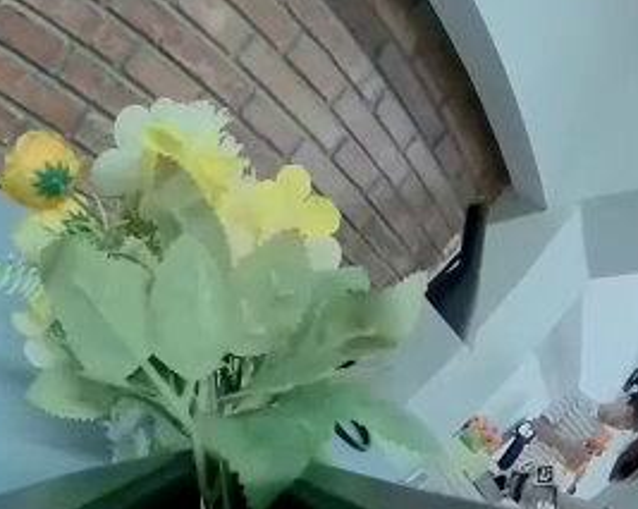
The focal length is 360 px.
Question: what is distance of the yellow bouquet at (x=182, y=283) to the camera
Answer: About 91mm from the camera.

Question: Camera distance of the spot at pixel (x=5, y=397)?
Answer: Close to 184mm.

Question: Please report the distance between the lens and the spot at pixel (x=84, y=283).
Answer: The camera is 81mm from the spot at pixel (x=84, y=283).

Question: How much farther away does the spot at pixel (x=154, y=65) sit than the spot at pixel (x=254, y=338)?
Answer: 336mm more distance.

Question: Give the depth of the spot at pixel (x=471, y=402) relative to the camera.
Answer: It's about 1033mm away.

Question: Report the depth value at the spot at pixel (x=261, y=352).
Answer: The spot at pixel (x=261, y=352) sits about 100mm away.

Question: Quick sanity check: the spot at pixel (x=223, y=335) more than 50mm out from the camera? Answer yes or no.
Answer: yes

